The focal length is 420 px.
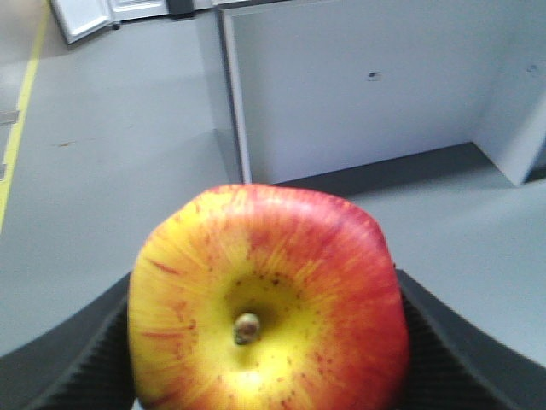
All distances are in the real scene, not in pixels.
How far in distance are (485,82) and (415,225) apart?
657 mm

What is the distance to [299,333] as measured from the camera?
0.310 ft

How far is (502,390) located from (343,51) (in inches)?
57.50

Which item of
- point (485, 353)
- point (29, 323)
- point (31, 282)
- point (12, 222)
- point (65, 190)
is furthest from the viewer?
point (65, 190)

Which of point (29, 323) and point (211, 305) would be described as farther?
point (29, 323)

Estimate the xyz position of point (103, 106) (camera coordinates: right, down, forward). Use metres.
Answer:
(-0.894, -0.457, 2.255)

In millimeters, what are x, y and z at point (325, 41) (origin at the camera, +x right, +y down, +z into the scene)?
(176, -491, 1375)

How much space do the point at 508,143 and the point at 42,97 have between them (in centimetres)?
233.4

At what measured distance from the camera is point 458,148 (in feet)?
6.268

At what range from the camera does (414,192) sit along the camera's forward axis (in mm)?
1732

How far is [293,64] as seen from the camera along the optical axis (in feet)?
4.607

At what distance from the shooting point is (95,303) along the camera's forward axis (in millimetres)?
104

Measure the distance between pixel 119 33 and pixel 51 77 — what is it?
0.584m

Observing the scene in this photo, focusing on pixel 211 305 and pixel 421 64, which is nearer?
pixel 211 305

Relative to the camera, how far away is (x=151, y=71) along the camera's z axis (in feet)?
8.127

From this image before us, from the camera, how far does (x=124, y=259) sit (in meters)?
1.565

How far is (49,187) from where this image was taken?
1845 mm

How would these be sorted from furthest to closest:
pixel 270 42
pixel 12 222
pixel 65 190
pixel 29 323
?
pixel 65 190 > pixel 12 222 > pixel 29 323 > pixel 270 42

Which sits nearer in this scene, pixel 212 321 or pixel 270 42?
pixel 212 321

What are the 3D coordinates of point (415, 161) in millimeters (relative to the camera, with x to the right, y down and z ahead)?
(635, -138, 1866)

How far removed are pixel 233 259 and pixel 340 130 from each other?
5.345 ft

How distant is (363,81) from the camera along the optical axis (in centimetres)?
153.8

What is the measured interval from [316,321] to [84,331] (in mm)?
49
